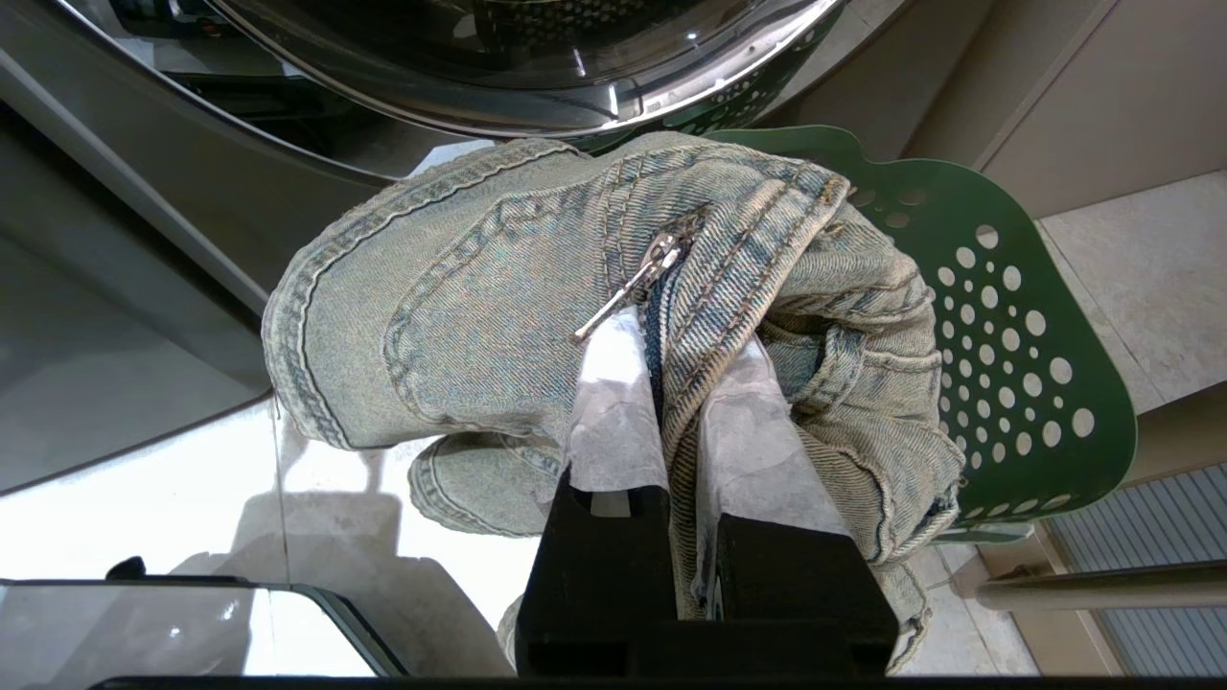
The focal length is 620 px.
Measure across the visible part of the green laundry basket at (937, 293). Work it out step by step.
True span: about 29.3 cm
Opposite edges: (840, 130), (1067, 511)
Span in pixels = sqrt((1067 - 840)^2 + (511 - 130)^2) = 443 px
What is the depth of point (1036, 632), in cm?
59.3
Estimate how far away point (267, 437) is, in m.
0.700
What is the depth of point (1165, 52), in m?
0.538
